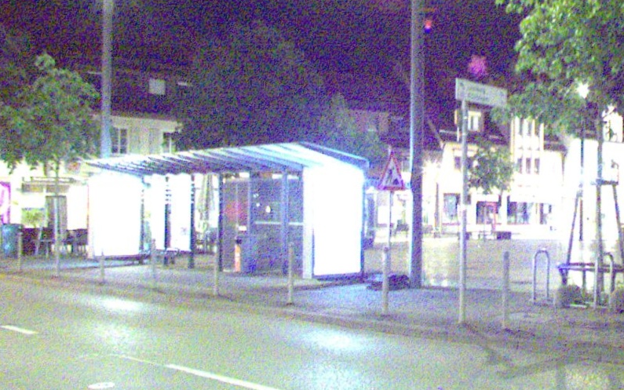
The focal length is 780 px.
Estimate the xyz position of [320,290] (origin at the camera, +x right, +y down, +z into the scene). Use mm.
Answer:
(195, 1680, 14221)

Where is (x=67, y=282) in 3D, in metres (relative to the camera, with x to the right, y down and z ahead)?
(-5.05, 1.78, 17.43)

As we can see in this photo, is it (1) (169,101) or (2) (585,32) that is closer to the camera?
(2) (585,32)

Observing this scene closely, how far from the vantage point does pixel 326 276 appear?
47.7ft

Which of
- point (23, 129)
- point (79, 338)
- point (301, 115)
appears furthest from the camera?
point (301, 115)

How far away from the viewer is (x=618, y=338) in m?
8.35

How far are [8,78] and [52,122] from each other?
478cm

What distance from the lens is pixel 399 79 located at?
56.9 metres

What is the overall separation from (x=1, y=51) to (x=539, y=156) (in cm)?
3886

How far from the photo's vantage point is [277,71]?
33305 millimetres

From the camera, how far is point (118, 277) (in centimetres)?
1816

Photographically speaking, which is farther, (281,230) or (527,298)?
(281,230)

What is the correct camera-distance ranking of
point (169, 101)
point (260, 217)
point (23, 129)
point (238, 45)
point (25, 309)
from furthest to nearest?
1. point (169, 101)
2. point (238, 45)
3. point (23, 129)
4. point (260, 217)
5. point (25, 309)

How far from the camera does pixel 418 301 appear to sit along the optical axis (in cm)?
1190

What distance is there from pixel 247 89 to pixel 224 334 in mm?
23421

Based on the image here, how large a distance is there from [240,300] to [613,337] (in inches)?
254

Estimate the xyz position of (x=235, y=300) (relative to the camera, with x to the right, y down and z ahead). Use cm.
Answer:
(-119, 166, 1296)

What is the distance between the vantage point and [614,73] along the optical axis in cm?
1266

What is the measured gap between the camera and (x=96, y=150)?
24959 millimetres

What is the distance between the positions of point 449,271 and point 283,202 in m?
4.59

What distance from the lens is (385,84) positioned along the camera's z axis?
183 ft

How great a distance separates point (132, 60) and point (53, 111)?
1925 cm

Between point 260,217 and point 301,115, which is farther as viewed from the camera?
point 301,115
